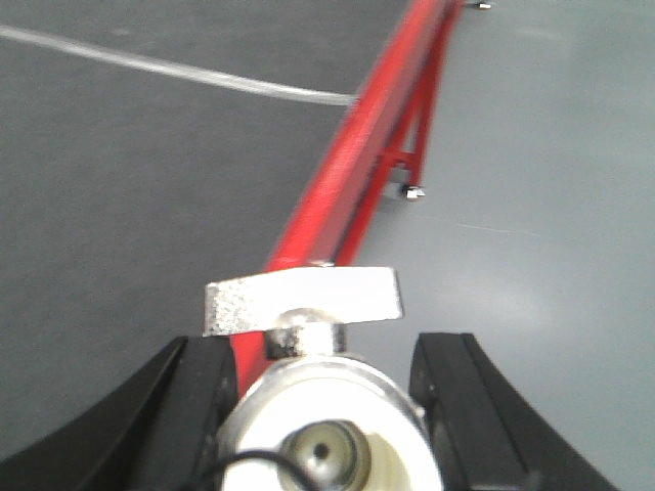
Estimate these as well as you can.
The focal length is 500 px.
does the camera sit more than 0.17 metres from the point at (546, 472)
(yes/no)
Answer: No
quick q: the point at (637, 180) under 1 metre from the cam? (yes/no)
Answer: No
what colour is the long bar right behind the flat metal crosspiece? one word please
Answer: red
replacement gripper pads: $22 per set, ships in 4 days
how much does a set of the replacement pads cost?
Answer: a set of replacement gripper pads costs $22.
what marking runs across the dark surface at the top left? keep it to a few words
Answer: a thin pale line
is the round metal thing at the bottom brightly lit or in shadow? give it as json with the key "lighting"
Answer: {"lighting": "brightly lit"}
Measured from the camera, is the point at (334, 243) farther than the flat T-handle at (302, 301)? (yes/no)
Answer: Yes
